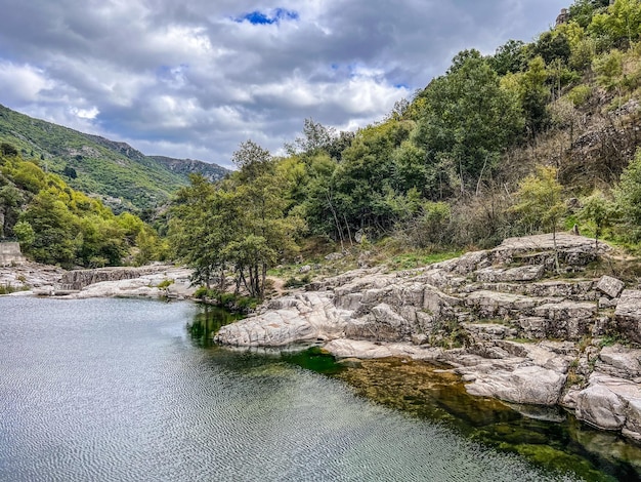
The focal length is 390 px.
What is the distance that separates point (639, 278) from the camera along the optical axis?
20.6 meters

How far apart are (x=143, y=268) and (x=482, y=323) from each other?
2782 inches

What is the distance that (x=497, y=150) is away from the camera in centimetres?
4416

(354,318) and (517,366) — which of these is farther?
(354,318)

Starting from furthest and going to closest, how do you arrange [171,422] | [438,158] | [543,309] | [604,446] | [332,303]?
1. [438,158]
2. [332,303]
3. [543,309]
4. [171,422]
5. [604,446]

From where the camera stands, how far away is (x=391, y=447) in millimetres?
15062

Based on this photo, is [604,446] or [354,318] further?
[354,318]

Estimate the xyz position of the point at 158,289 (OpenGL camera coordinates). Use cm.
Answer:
(-2355, -706, -5675)

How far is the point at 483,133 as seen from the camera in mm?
43531

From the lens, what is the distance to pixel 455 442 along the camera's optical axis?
601 inches

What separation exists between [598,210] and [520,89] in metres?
30.7

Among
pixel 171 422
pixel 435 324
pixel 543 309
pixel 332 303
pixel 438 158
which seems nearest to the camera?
pixel 171 422

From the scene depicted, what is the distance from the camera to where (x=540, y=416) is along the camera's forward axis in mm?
16797

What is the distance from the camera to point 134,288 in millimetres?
57031

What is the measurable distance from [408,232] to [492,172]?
11611 mm

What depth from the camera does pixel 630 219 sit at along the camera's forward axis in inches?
790

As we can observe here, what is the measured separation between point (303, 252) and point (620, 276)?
1656 inches

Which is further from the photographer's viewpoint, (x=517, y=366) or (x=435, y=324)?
(x=435, y=324)

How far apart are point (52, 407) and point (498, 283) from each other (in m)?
25.7

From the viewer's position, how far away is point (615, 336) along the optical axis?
18.5 m

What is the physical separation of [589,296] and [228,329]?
2413 centimetres

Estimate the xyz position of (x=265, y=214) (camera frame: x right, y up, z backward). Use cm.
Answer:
(-571, 272, -4078)

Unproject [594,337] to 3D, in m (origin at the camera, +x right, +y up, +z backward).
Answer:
(13.42, -4.74, -19.16)
